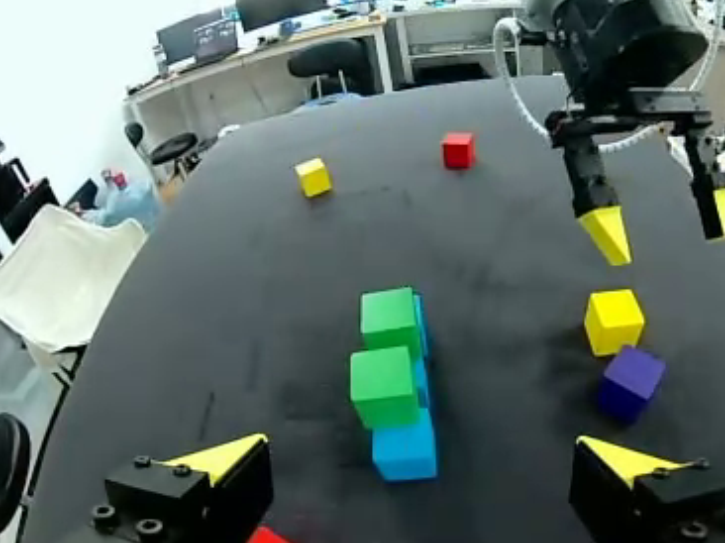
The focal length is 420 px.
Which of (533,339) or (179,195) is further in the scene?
(179,195)

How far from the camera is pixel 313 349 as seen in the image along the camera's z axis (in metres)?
0.30

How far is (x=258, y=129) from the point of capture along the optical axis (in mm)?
744

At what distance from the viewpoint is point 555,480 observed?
0.19 metres

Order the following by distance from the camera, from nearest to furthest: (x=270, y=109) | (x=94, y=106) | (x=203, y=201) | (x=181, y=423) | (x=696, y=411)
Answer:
1. (x=696, y=411)
2. (x=181, y=423)
3. (x=203, y=201)
4. (x=94, y=106)
5. (x=270, y=109)

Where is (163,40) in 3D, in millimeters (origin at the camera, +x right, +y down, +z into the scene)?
(-1564, -1737, 2560)

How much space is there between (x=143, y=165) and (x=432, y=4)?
2.10 m

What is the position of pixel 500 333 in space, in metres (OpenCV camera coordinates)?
(0.095, 0.043, 0.276)

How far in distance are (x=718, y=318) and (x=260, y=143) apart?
0.68 metres

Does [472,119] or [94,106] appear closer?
[472,119]

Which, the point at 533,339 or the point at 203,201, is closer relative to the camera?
the point at 533,339

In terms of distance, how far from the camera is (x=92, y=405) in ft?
1.01

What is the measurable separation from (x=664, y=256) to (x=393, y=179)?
0.30 meters

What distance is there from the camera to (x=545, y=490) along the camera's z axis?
0.19 meters

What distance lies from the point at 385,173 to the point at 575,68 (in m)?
0.28

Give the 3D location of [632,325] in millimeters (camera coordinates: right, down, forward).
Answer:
(166, 33, 218)

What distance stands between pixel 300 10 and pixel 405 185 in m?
2.65

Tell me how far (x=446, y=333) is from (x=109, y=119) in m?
2.78

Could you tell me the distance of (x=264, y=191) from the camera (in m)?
0.53

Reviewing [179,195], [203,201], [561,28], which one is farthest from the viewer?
[179,195]

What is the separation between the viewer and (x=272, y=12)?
2.44 m

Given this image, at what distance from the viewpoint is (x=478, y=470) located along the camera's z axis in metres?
0.21

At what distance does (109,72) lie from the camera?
217.0cm
